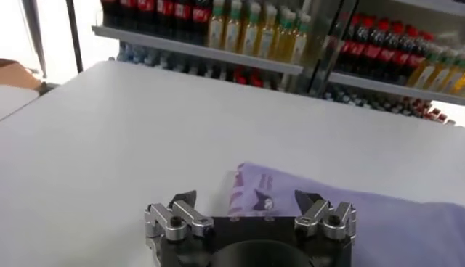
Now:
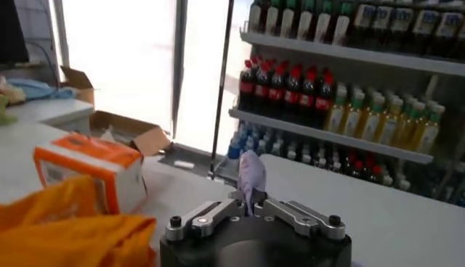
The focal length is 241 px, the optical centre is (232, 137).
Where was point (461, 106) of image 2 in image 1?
[323, 15]
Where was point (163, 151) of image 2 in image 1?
[35, 91]
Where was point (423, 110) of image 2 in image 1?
[294, 20]
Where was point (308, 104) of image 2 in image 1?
[184, 16]
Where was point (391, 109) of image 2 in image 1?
[267, 19]
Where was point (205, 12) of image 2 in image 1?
out of view
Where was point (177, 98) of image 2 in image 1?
[35, 19]
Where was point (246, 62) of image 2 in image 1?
out of view
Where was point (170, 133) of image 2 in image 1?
[38, 72]
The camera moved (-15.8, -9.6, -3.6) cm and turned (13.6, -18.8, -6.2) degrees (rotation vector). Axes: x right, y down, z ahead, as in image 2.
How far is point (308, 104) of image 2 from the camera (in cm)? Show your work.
Same point in image 1: (184, 16)
Lens distortion: small
Corrected for the turn = (184, 16) rotated by (-13.6, 18.8, 6.2) degrees = (274, 82)
Shift in x = 274 - 308 = -34 px
Pixels from centre = 274 - 232 = 42 px
Depth = (focal length * move right - pixels from centre * move ahead) / shift = (241 * (-15.8) - 42 * (-3.6)) / (-34) = (-3807.8 - (-151.2)) / (-34) = -3656.6 / (-34) = 107.5 cm
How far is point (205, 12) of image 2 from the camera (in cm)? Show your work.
Same point in image 1: out of view, so can't triangulate
Depth ~ 171.5 cm
